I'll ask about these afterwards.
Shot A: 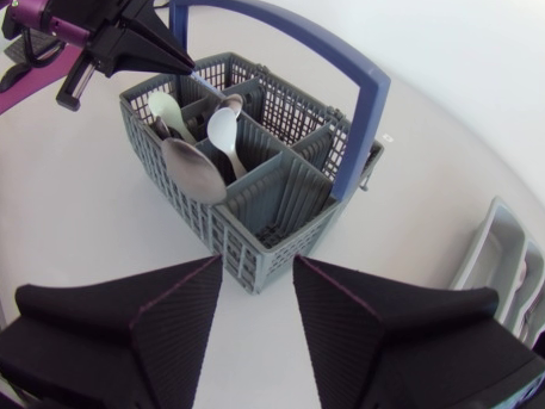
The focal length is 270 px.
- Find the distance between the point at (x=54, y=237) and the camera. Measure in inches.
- 9.8 inches
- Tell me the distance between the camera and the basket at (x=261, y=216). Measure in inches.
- 9.9 inches
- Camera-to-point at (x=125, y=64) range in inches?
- 7.7 inches
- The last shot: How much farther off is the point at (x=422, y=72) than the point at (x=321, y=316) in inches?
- 18.0 inches
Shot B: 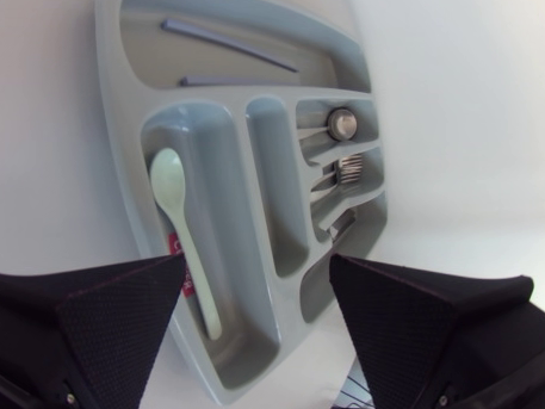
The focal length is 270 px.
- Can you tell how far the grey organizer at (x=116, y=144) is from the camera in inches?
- 4.0 inches
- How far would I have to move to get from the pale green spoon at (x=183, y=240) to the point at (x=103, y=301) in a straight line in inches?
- 4.2 inches
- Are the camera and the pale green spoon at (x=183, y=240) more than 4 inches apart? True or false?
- true
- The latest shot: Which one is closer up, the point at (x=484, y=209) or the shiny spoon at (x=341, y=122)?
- the shiny spoon at (x=341, y=122)
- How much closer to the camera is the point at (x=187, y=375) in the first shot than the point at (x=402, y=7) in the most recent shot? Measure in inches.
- 15.6 inches
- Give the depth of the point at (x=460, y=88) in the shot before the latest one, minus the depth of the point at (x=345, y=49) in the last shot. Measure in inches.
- 6.1 inches
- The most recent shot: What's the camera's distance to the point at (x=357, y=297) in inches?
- 3.3 inches
